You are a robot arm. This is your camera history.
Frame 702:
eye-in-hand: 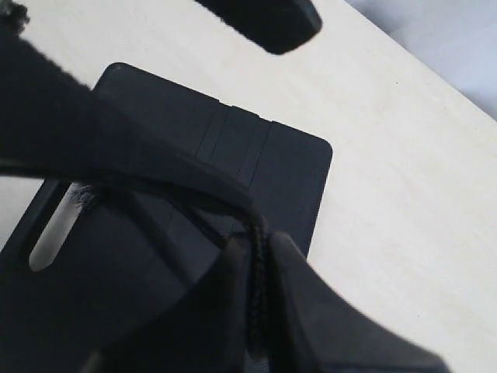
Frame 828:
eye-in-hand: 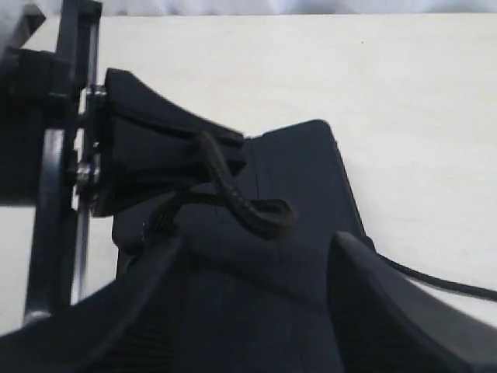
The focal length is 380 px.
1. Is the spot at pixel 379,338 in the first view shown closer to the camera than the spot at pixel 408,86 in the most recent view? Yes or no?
Yes.
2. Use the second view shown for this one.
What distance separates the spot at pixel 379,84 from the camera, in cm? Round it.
Approximately 45cm.
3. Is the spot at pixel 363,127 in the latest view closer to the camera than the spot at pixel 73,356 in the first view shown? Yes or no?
No.
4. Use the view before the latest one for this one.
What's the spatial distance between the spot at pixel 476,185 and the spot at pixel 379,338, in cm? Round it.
Approximately 44cm.
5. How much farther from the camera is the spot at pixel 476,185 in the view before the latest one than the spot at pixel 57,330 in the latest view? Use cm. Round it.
37cm.
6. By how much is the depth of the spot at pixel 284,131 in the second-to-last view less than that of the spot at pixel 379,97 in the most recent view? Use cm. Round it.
9cm.
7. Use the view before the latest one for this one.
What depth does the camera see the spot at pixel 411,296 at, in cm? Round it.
Approximately 37cm.
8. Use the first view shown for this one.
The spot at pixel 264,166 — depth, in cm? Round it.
Approximately 33cm.
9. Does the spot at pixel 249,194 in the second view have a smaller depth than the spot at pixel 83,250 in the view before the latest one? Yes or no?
No.
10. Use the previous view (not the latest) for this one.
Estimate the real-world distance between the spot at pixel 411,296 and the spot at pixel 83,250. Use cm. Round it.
Approximately 29cm.
